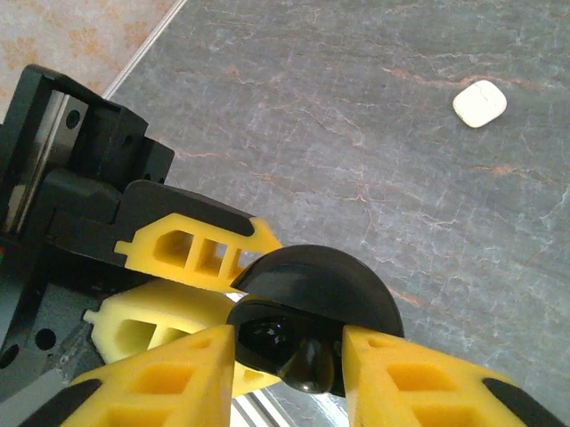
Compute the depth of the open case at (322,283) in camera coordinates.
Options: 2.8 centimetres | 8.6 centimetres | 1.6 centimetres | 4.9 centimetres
8.6 centimetres
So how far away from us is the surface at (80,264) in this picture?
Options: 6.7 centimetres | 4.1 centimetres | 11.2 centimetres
11.2 centimetres
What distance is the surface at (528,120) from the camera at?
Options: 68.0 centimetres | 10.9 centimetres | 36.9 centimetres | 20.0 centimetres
36.9 centimetres
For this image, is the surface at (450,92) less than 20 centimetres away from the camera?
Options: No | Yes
No
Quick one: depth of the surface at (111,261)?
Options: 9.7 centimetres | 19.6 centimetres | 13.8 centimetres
9.7 centimetres
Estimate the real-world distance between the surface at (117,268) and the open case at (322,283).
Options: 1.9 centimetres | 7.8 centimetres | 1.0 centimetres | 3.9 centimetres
7.8 centimetres
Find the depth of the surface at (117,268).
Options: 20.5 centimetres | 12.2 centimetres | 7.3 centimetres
12.2 centimetres
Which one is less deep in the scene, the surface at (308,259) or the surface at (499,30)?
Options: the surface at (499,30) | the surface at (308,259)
the surface at (308,259)
